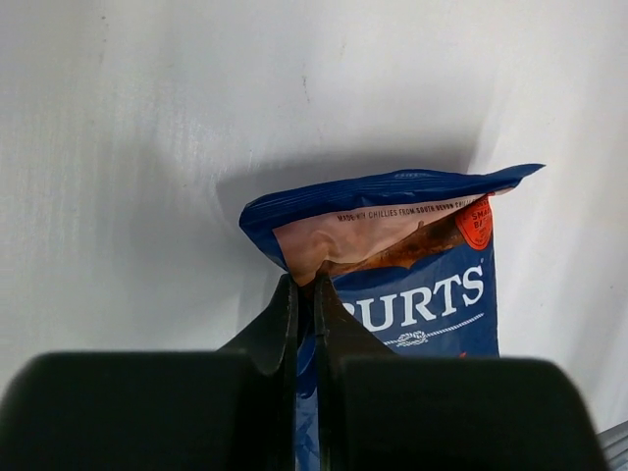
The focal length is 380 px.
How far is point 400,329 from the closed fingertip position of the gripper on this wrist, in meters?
0.047

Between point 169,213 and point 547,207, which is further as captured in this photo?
point 547,207

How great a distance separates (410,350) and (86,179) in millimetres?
143

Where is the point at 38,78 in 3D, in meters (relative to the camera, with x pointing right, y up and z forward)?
(-0.072, 0.042, 0.099)

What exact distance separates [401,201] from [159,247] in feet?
0.294

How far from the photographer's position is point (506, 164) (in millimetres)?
210

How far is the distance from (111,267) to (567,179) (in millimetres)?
267

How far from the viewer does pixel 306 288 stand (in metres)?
0.137

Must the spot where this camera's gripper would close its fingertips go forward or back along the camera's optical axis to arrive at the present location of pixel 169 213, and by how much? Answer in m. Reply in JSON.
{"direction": "back", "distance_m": 0.024}

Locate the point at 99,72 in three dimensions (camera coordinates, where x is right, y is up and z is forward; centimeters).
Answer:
(-6.0, 4.6, 10.5)

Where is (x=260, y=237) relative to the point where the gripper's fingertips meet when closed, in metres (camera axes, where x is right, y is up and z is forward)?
(-0.017, 0.020, -0.020)

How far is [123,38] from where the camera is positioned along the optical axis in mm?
106

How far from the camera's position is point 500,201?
0.710ft

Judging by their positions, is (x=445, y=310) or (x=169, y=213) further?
(x=445, y=310)

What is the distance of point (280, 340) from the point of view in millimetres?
86

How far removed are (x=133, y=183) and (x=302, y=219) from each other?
0.181 ft

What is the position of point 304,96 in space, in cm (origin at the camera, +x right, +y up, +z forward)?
(-0.4, 5.2, 13.8)

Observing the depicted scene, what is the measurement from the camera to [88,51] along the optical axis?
103 millimetres

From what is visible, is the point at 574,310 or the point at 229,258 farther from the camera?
the point at 574,310

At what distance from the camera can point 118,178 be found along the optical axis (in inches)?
4.50

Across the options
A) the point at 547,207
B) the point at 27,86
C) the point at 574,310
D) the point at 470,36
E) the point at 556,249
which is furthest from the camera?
the point at 574,310

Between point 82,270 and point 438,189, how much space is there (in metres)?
0.129

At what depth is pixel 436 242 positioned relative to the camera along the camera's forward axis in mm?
162

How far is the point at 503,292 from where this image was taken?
0.245 m

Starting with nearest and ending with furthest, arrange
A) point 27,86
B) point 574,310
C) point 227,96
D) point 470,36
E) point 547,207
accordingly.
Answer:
point 27,86 < point 227,96 < point 470,36 < point 547,207 < point 574,310

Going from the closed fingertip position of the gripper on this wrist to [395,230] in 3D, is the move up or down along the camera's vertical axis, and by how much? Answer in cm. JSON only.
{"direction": "up", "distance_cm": 2.3}

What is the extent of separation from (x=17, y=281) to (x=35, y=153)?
0.037 metres
